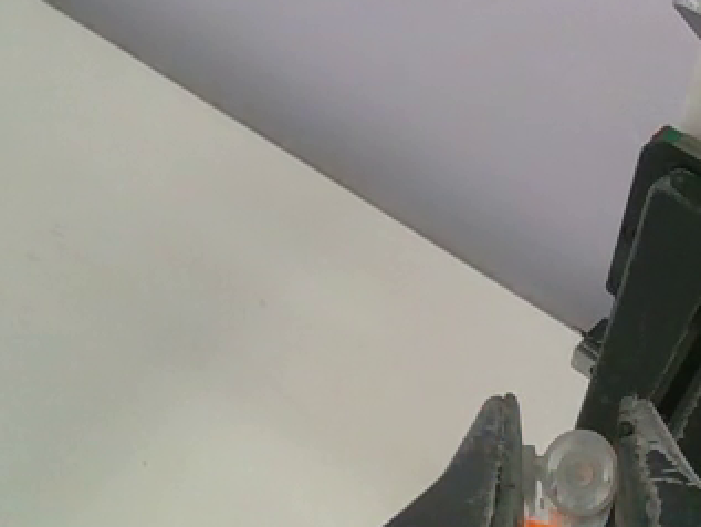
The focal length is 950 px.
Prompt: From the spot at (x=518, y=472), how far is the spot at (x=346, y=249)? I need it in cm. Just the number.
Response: 71.8

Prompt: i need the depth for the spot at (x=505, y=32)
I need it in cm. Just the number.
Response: 79.9

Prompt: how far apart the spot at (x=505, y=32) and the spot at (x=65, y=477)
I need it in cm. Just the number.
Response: 47.4

